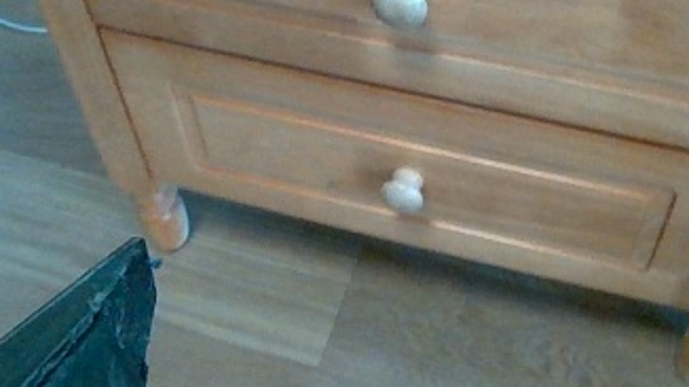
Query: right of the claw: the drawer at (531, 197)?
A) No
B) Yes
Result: B) Yes
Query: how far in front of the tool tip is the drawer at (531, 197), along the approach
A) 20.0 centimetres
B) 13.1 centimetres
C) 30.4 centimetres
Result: C) 30.4 centimetres
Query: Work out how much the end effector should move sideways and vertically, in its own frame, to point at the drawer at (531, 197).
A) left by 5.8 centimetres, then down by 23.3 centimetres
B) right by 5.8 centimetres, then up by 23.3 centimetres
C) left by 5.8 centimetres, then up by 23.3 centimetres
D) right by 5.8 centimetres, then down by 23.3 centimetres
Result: D) right by 5.8 centimetres, then down by 23.3 centimetres
